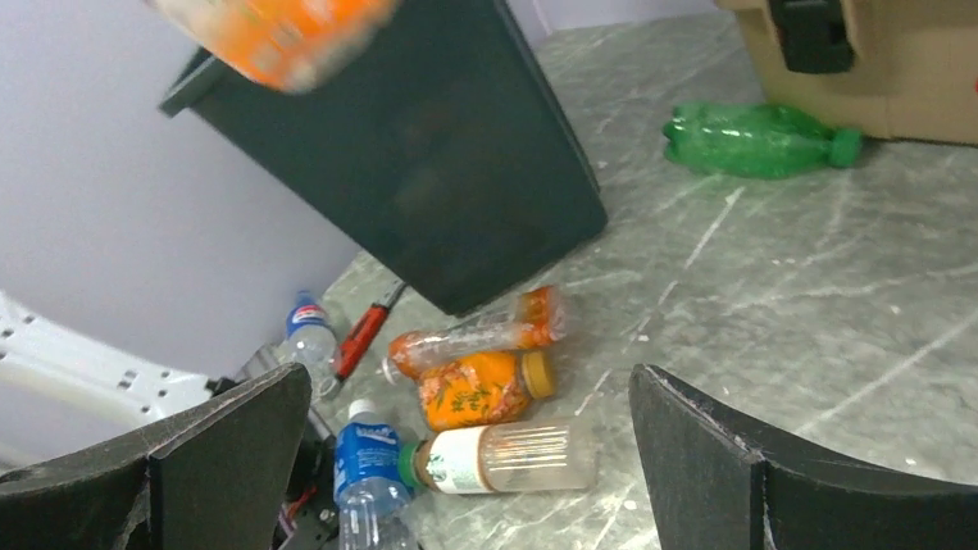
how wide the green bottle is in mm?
62 millimeters
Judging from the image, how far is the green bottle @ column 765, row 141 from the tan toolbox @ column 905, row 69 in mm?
108 millimeters
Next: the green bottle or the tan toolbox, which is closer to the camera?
the tan toolbox
